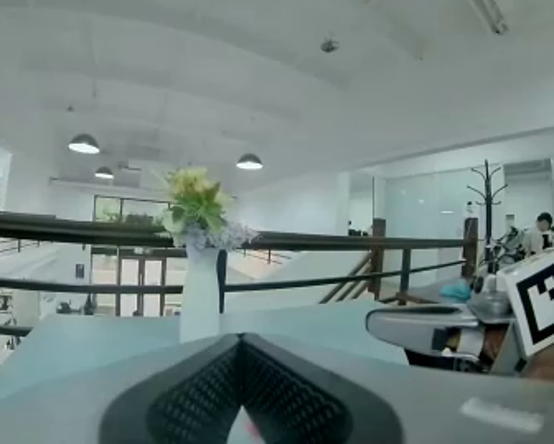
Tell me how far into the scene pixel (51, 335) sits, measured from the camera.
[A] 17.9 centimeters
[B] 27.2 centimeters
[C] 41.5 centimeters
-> [C]
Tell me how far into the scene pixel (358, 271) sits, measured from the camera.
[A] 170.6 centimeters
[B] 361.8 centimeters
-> [B]
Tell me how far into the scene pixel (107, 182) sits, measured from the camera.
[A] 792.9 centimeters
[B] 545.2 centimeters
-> [B]
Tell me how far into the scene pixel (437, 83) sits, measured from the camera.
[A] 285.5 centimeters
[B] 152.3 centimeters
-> [A]
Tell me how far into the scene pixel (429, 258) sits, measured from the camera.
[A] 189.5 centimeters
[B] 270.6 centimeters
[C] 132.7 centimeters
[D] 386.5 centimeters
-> [D]
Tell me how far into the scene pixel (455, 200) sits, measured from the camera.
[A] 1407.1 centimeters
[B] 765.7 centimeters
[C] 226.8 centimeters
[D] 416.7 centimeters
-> [D]
